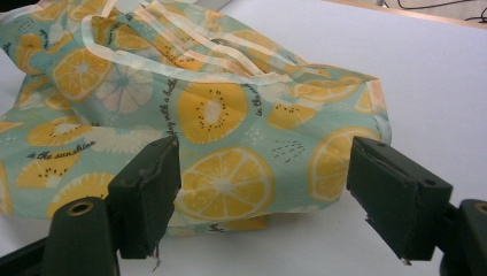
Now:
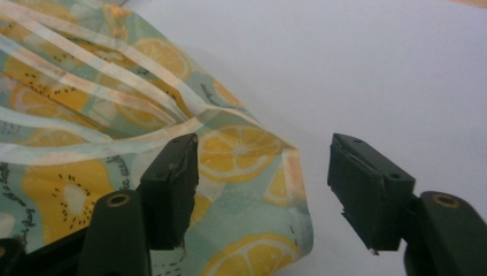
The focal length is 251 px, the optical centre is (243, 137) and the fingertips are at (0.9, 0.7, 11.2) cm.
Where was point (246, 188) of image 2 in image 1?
[340, 104]
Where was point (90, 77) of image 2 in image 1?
[204, 53]
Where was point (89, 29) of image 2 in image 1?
[192, 22]
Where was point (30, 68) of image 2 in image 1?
[168, 43]
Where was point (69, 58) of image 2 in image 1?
[191, 40]
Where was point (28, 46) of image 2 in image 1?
[169, 29]
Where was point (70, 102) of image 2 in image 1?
[190, 67]
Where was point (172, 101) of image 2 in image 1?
[261, 72]
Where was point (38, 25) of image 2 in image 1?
[174, 19]
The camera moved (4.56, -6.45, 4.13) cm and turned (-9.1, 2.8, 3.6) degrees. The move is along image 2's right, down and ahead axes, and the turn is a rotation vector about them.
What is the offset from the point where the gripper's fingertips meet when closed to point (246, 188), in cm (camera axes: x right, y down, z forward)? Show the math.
In image 1: (340, 104)
Lens distortion: small
Without the rotation = (340, 104) rotated by (9.1, -2.8, -3.6) degrees = (326, 57)
Shift in y = 57 − 188 = -131 px
Pixels from centre = 57 − 137 = -80 px
Depth = (focal length × move down − pixels from centre × move ahead) / shift = (251 × (-6.45) − (-80) × 4.13) / (-131) = (-1618.95 − (-330.4)) / (-131) = -1288.55 / (-131) = 9.8 cm
Right of the camera = (x − centre x) × depth / focal length = (246 − 243) × 9.8 / 251 = 0.1 cm
Down from the camera = (y − centre y) × depth / focal length = (188 − 137) × 9.8 / 251 = 2.0 cm
Offset = (right, down, depth) − fingertips = (0.1, 2.0, 9.8) − (0.9, 0.7, 11.2) = (-0.8, 1.3, -1.4) cm
Would closing now pinch that exact spot? yes
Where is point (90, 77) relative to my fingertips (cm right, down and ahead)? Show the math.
In image 1: (204, 53)
Lens distortion: small
Without the rotation = (204, 53) rotated by (9.1, -2.8, -3.6) degrees = (181, 8)
Shift in x = 181 − 90 = 91 px
Pixels from centre = 181 − 243 = -62 px
Depth = (focal length × move right − pixels from centre × move ahead) / shift = (251 × 4.56 − (-62) × 4.13) / 91 = (1144.56 − (-256.06)) / 91 = 1400.62 / 91 = 15.4 cm
Right of the camera = (x − centre x) × depth / focal length = (90 − 243) × 15.4 / 251 = -9.4 cm
Down from the camera = (y − centre y) × depth / focal length = (77 − 137) × 15.4 / 251 = -3.7 cm
Offset = (right, down, depth) − fingertips = (-9.4, -3.7, 15.4) − (0.9, 0.7, 11.2) = (-10.3, -4.4, 4.2) cm
Would closing now pinch that exact spot? no
